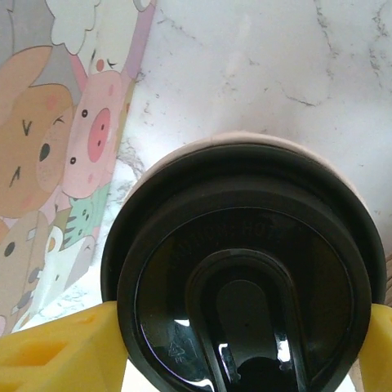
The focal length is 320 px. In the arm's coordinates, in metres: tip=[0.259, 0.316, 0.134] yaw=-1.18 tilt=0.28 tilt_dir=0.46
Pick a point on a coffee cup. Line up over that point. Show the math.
Coffee cup: pixel (241, 237)
Going straight down, the gripper lands at: (242, 320)
Offset right in the picture ≈ -0.001 m
Offset up in the picture ≈ 0.027 m
Picture right, in the arm's axes = (cos(yaw), sin(yaw)) = (cos(-1.18), sin(-1.18)) = (0.381, -0.925)
Picture up, in the arm's axes = (-sin(yaw), cos(yaw)) = (0.925, 0.381)
Move = offset right · picture right + offset up · picture up = -0.001 · (0.381, -0.925) + 0.027 · (0.925, 0.381) = (0.025, 0.011) m
New position = tip + move = (0.259, 0.316) + (0.025, 0.011) = (0.284, 0.327) m
Distance to move = √(0.025² + 0.011²) = 0.027 m
Lined up before the move (within 0.02 m)? 0.027 ≥ 0.02, so no
